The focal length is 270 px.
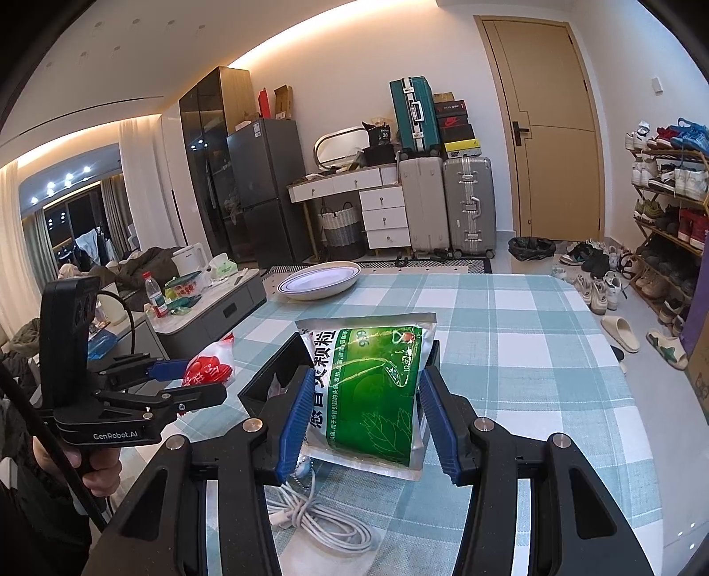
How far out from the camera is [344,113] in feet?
6.65

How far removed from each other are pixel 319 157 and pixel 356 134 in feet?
1.45

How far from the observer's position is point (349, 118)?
2.04 meters

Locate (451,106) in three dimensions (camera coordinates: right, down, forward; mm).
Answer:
(621, -1483, 1537)

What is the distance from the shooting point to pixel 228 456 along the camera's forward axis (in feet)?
0.20

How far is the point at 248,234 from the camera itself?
2486 mm

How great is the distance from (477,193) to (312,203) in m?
1.48

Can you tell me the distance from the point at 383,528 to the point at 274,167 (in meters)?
2.52

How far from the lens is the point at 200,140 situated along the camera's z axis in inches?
86.59

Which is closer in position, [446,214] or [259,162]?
[446,214]

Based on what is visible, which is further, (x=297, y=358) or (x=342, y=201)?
(x=342, y=201)

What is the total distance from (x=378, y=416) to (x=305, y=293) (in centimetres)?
46.5

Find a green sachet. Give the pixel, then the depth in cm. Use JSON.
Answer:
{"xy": [377, 390], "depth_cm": 11.5}

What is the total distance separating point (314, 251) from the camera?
257.9cm

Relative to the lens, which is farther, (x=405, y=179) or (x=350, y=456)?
(x=405, y=179)

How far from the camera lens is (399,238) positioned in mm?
2058

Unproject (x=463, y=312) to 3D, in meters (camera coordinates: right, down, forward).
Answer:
(0.164, 0.010, 0.446)

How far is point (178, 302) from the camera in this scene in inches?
41.29
